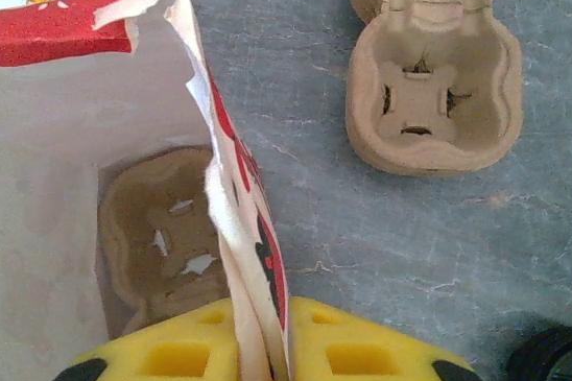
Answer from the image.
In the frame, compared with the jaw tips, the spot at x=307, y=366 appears lower.
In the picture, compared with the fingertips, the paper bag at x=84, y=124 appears higher.
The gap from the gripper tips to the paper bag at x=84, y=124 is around 15.7 cm.
